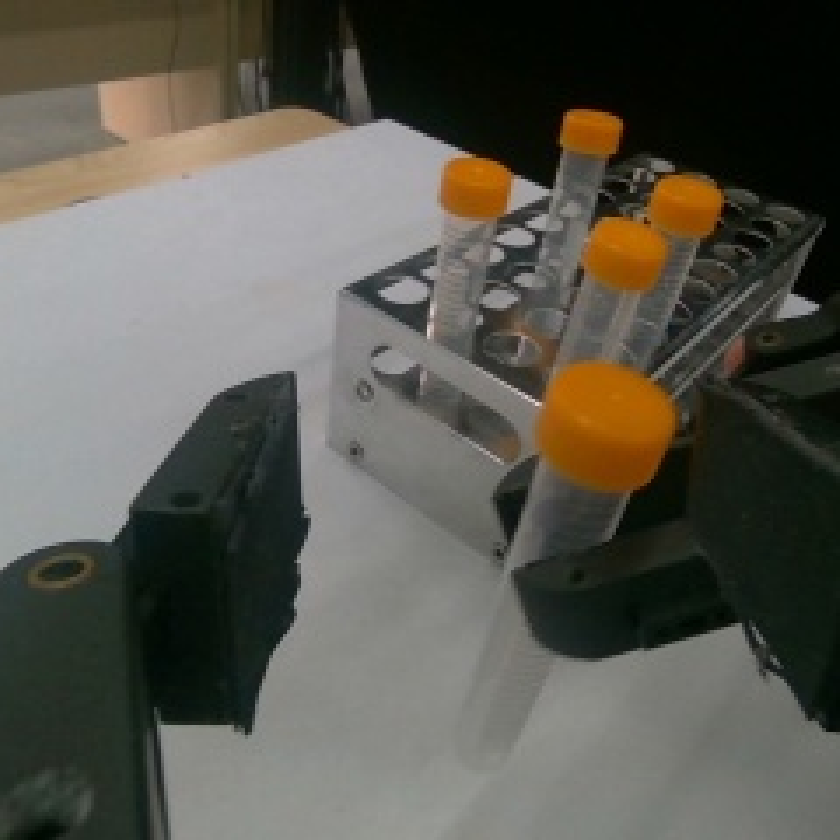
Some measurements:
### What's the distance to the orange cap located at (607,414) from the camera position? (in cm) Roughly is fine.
12 centimetres

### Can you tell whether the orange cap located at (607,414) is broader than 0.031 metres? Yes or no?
No

